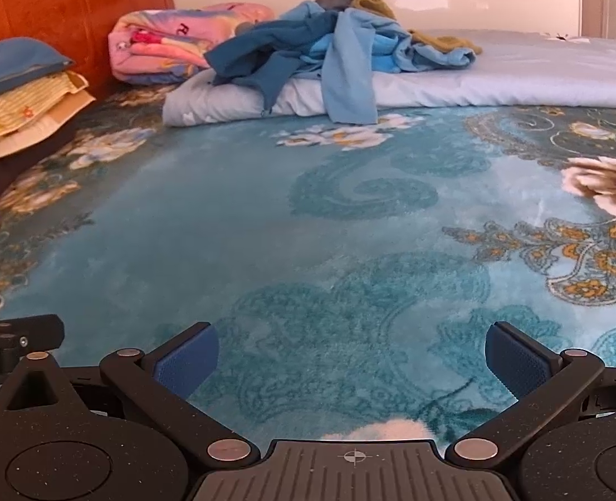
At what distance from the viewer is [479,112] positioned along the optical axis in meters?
0.614

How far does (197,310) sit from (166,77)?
44.33 inches

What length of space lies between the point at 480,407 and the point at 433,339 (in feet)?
0.188

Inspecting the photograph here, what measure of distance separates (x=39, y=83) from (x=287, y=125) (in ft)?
1.849

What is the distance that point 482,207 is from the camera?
36.8cm

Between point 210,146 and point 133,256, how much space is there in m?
0.316

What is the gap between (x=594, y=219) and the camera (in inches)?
12.54

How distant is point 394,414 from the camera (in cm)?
21.1

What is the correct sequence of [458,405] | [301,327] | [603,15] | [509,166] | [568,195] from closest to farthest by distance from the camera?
[458,405] < [301,327] < [568,195] < [509,166] < [603,15]

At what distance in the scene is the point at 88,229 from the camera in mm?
450

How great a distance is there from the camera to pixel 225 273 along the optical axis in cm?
34.3

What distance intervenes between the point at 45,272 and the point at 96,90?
104.2cm

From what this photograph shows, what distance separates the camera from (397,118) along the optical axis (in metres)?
0.631

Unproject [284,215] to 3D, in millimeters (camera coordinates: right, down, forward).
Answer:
(-24, -34, 414)

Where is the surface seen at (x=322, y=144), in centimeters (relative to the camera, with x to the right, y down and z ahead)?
(1.9, -15.3, 58.9)

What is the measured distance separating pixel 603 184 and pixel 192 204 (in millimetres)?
463

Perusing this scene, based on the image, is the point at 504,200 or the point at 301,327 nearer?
the point at 301,327

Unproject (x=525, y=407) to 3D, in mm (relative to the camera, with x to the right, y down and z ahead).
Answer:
(39, 29, 65)

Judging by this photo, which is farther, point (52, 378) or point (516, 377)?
point (516, 377)

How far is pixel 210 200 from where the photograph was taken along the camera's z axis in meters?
0.470

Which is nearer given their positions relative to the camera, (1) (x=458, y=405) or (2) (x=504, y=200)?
(1) (x=458, y=405)

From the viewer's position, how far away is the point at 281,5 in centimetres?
181.5

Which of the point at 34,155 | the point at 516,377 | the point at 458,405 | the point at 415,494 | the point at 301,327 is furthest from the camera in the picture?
the point at 34,155
